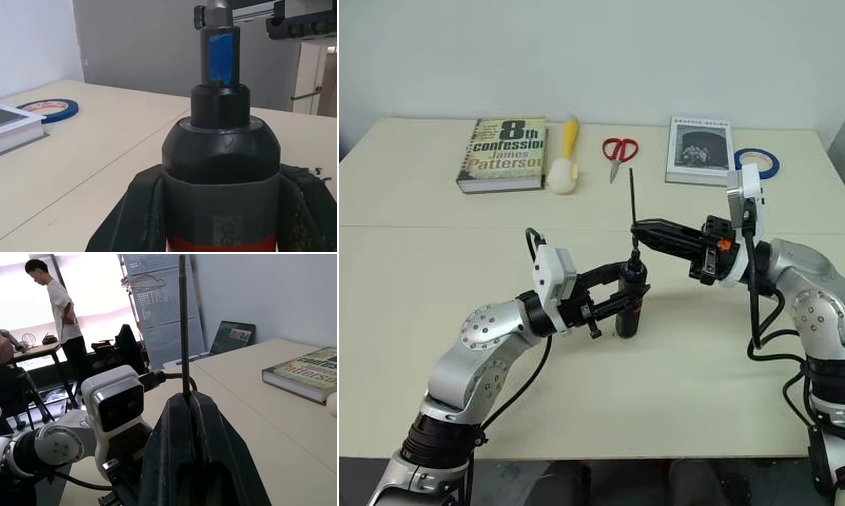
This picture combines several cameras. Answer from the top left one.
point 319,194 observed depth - 7 cm
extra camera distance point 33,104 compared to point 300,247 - 51 cm
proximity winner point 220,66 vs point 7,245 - Point 220,66
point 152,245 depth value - 6 cm
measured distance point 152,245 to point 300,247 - 3 cm
